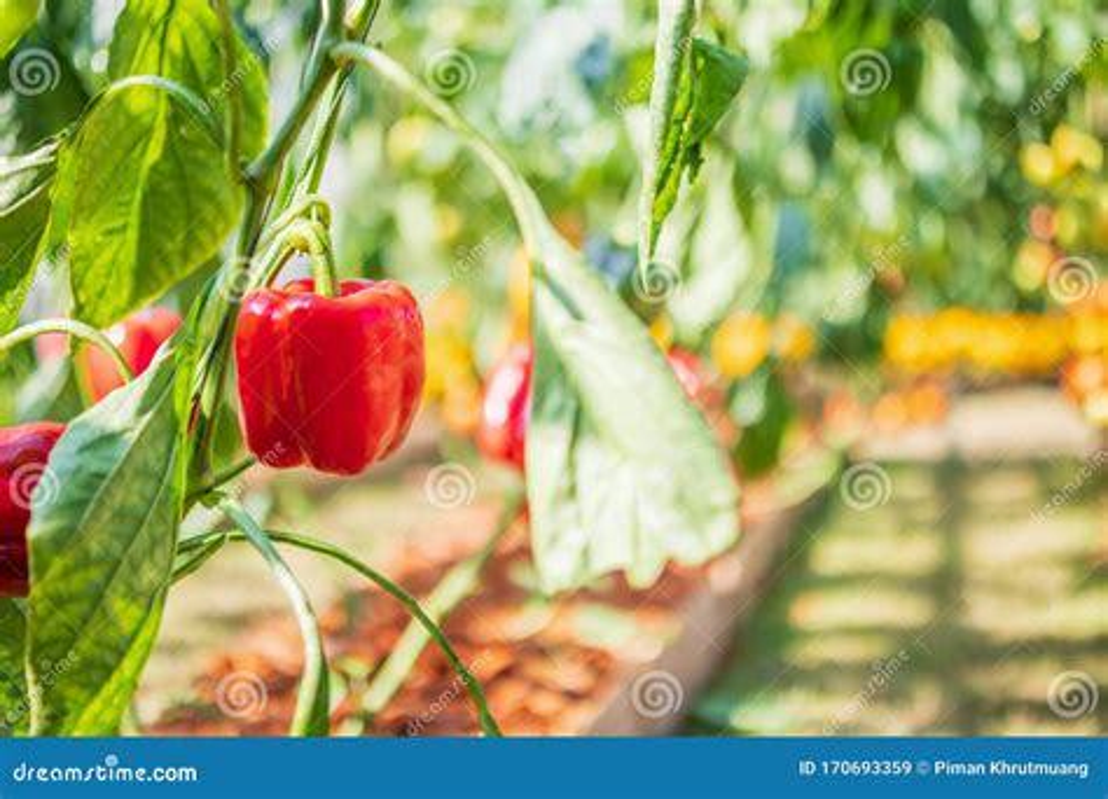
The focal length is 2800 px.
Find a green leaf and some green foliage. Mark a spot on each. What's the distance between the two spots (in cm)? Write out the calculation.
Green leaf: at (597, 410), depth ≈ 112.1 cm
Green foliage: at (104, 554), depth ≈ 111.6 cm
Offset across the image ≈ 20.5 cm
Depth offset = 112.1 − 111.6 = 0.5 cm
Distance = √(offset across the image² + depth offset²) = √(20.5² + 0.5²) = 20.5 cm
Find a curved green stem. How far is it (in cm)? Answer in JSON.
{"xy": [391, 592], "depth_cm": 126.5}
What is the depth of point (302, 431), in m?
1.26
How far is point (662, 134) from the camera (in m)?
1.12
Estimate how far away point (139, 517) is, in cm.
112.3
